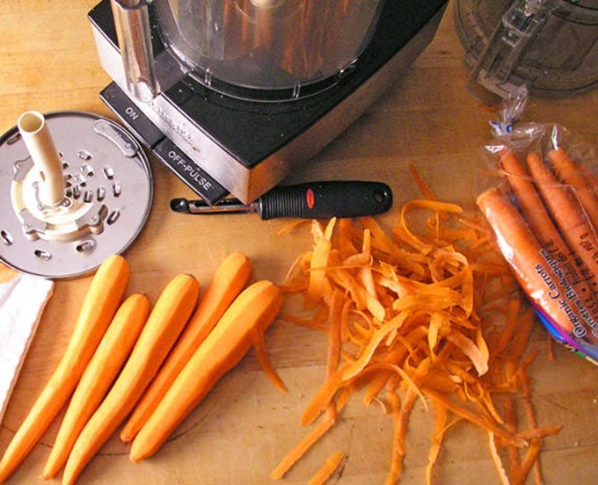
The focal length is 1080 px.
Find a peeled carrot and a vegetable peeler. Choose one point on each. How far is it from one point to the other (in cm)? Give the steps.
Peeled carrot: at (193, 335), depth ≈ 83.9 cm
Vegetable peeler: at (304, 201), depth ≈ 88.0 cm
Gap in the image plane ≈ 13.7 cm
Depth gap = 88.0 - 83.9 = 4.1 cm
Total distance = sqrt(gap in the image plane^2 + depth gap^2) = sqrt(13.7^2 + 4.1^2) = 14.3 cm
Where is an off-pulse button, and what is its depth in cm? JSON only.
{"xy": [189, 171], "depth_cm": 86.6}
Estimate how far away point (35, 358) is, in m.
0.835
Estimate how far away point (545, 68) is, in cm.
96.8
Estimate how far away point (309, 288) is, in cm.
86.6
